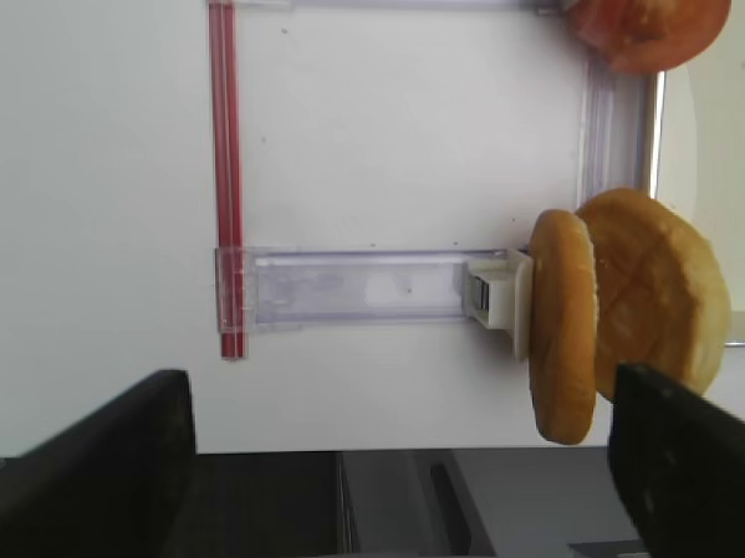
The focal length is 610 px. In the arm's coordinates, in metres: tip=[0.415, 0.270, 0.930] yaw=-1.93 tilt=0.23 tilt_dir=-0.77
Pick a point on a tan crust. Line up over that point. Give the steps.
Tan crust: pixel (565, 292)
Spot straight below the gripper: (365, 273)
Gap right in the image ≈ 0.062 m
Gap up in the image ≈ 0.007 m (measured in the arm's xy plane; from this camera angle, the point appears below the landing spot)
Image right, in the arm's axes = (cos(yaw), sin(yaw)) = (cos(-1.93), sin(-1.93)) = (-0.352, -0.936)
Image up, in the arm's axes = (-sin(yaw), cos(yaw)) = (0.936, -0.352)
Move = gap right · image right + gap up · image up = 0.062 · (-0.352, -0.936) + 0.007 · (0.936, -0.352) = (-0.015, -0.060) m
New position = tip + move = (0.415, 0.270) + (-0.015, -0.060) = (0.400, 0.210) m
Distance to move = √((-0.015)² + (-0.060)²) = 0.062 m
Lined up before moving (within 0.02 m)? 0.062 ≥ 0.02, so no
